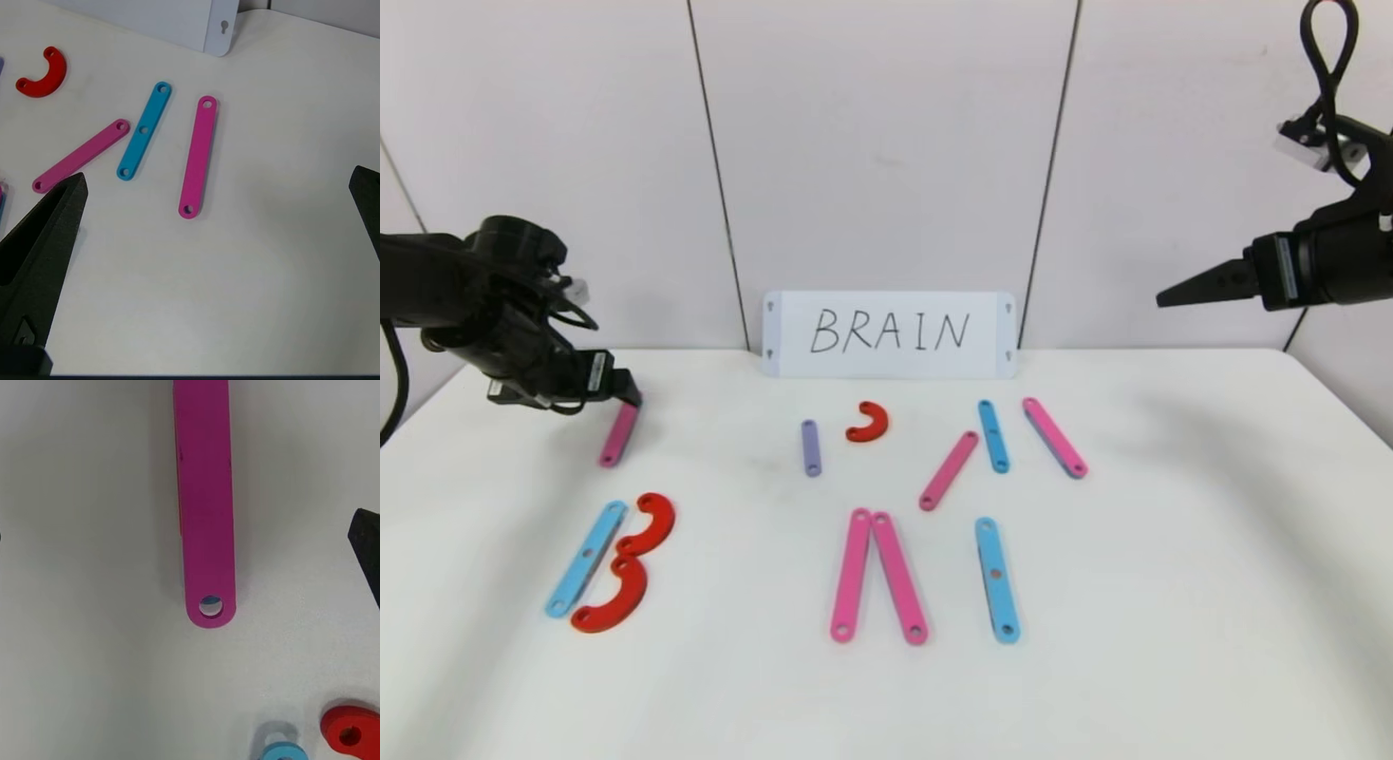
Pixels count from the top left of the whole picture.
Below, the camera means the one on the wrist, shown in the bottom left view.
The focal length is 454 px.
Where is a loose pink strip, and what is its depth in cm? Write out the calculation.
Location: (203, 462)
Opposite edges: (178, 461), (231, 459)
Size in pixels = √((231 - 178)² + (461 - 459)²) = 53 px
Physical size ≈ 2.0 cm
Depth = focal length · physical size / size in pixels = 454 · 2.0 / 53 = 17.1 cm
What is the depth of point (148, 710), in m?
0.20
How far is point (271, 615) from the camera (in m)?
0.19
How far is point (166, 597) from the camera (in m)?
0.19
